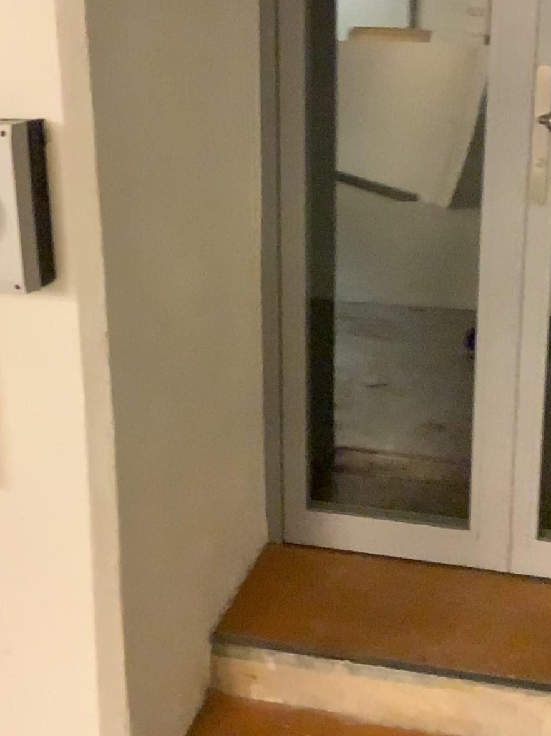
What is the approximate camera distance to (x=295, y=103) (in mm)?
2200

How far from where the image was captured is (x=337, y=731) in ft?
6.64

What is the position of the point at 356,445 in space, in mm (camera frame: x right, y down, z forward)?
(247, 234, 3055)

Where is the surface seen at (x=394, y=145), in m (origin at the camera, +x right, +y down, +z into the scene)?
(0.51, -0.95, 4.19)

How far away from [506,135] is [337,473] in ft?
4.00

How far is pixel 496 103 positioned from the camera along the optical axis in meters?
1.97

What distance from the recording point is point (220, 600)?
7.27 feet

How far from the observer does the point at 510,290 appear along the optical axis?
212cm

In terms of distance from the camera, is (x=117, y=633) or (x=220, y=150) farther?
(x=220, y=150)

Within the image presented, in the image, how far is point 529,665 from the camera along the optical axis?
2.02 metres

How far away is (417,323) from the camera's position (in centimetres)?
409

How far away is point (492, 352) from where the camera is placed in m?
2.19

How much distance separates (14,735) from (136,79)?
3.74ft

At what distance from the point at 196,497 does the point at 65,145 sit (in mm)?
833

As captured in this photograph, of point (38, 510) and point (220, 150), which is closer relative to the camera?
point (38, 510)

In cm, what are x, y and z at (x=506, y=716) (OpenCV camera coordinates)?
(45, 68, 199)

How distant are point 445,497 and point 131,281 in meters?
1.39

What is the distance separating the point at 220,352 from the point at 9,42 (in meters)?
0.86

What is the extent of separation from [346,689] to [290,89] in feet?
4.19

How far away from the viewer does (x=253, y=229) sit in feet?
7.22
